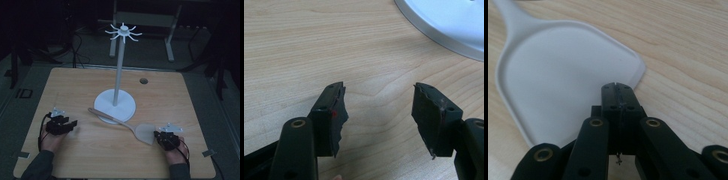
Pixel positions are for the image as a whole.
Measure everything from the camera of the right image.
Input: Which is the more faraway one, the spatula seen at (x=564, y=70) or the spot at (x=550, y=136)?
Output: the spatula seen at (x=564, y=70)
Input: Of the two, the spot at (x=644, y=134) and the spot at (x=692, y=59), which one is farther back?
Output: the spot at (x=692, y=59)
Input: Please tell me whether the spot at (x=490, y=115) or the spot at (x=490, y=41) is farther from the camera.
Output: the spot at (x=490, y=41)
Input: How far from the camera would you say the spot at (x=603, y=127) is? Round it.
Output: around 7 cm
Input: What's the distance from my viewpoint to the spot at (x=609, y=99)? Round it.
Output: around 9 cm
